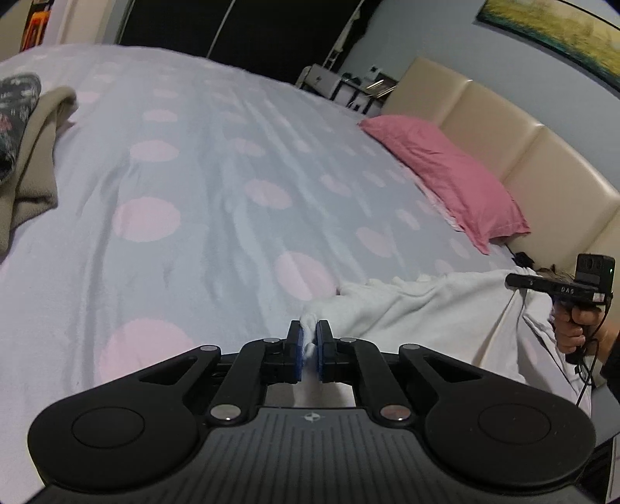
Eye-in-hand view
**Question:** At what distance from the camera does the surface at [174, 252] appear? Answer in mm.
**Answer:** 245 mm

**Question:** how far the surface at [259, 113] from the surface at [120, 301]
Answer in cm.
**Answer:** 63.8 cm

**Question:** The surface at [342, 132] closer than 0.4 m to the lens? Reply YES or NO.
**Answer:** NO

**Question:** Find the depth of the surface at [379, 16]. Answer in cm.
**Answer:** 176.9 cm

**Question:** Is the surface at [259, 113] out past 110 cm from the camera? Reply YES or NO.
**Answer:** NO

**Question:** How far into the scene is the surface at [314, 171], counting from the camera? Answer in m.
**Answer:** 0.546 m

